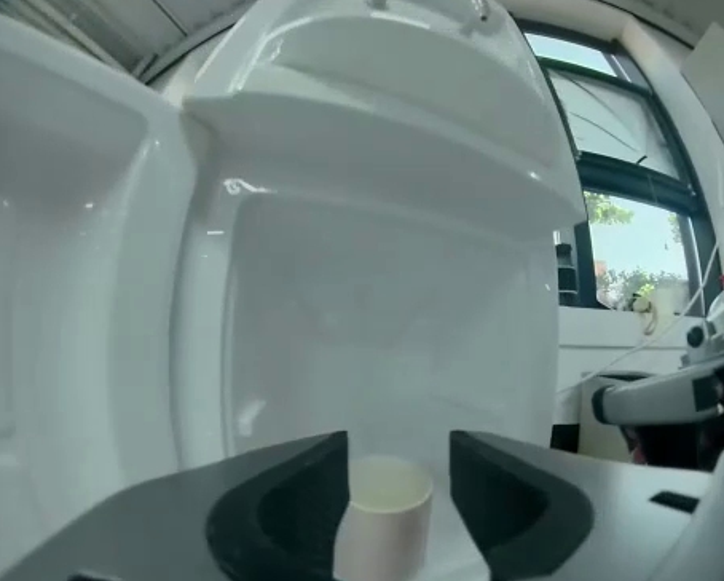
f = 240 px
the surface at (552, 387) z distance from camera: 16 cm
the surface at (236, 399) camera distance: 13 cm
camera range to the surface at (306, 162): 14 cm
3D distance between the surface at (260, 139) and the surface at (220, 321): 11 cm
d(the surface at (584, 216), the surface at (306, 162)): 22 cm
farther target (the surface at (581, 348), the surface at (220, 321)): the surface at (581, 348)
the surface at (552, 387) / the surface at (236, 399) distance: 25 cm
